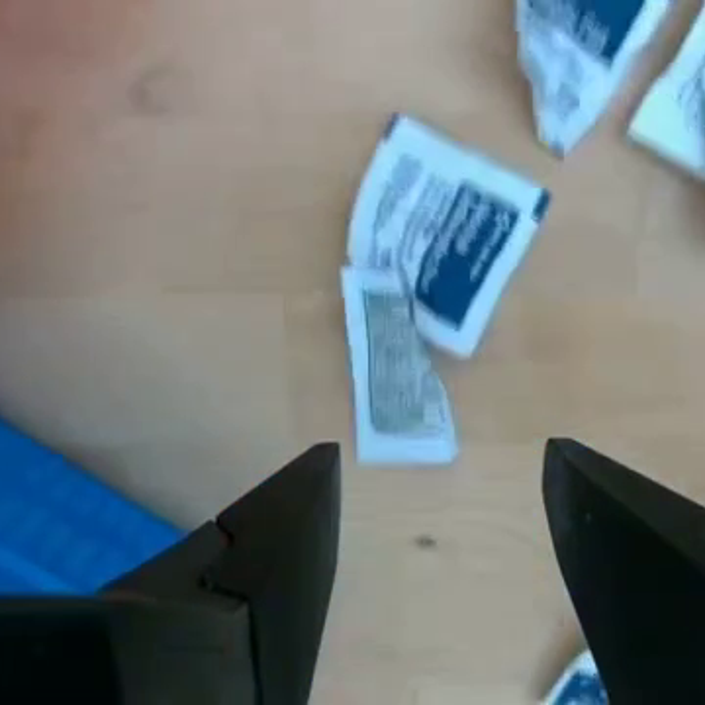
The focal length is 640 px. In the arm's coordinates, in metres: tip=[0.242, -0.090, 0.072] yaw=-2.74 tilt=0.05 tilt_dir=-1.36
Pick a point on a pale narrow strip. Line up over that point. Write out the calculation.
Pale narrow strip: at (392, 373)
Spot straight below the gripper: (414, 347)
Gap right in the image: about -0.006 m
Gap up in the image: about -0.008 m
Image right, in the arm's axes = (cos(yaw), sin(yaw)) = (cos(-2.74), sin(-2.74)) = (-0.920, -0.391)
Image up, in the arm's axes = (-sin(yaw), cos(yaw)) = (0.391, -0.920)
Move = gap right * image right + gap up * image up = -0.006 * (-0.920, -0.391) + (-0.008) * (0.391, -0.920) = (0.002, 0.010) m
New position = tip + move = (0.242, -0.090) + (0.002, 0.010) = (0.244, -0.080) m
Distance to move = sqrt(0.002^2 + 0.010^2) = 0.010 m
Lined up before moving (within 0.02 m)? 0.010 < 0.02, so yes
